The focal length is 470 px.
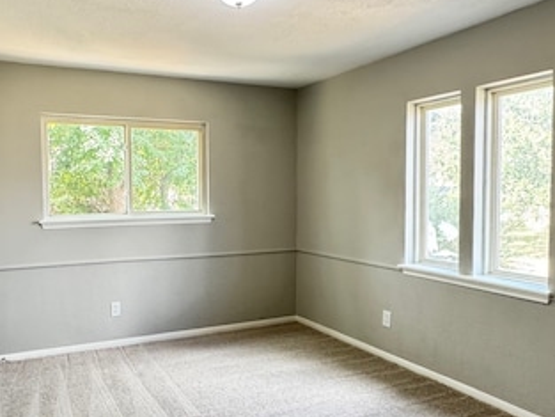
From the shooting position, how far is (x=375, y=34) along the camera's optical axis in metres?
3.35

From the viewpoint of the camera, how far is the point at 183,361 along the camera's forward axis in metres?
3.69

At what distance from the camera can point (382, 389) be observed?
3379 millimetres

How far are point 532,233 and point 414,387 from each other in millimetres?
1272

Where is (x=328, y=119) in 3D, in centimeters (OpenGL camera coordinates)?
(43, 82, -453)

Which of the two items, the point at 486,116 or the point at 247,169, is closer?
the point at 486,116

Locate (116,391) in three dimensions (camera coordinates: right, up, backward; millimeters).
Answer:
(-1116, -1251, -3064)

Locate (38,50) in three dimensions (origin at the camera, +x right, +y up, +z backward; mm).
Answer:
(-1757, 1154, -3208)

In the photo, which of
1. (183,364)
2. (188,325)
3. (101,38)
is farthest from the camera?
(188,325)

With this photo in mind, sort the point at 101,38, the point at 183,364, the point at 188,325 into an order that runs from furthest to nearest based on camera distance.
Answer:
the point at 188,325
the point at 183,364
the point at 101,38

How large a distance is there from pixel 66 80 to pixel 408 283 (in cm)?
316

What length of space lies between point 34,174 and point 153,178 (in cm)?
103

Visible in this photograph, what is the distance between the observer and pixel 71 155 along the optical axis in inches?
148

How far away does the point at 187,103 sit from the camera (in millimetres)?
4273

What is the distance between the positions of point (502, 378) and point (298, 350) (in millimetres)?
1523

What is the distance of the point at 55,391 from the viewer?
9.84ft

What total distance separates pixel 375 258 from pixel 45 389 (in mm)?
2721

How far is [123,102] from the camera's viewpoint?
3934mm

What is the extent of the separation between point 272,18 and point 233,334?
2830mm

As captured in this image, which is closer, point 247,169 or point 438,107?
point 438,107

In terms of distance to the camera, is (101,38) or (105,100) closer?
(101,38)

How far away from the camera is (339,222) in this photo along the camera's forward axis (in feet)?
14.5

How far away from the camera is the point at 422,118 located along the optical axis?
3.80 metres
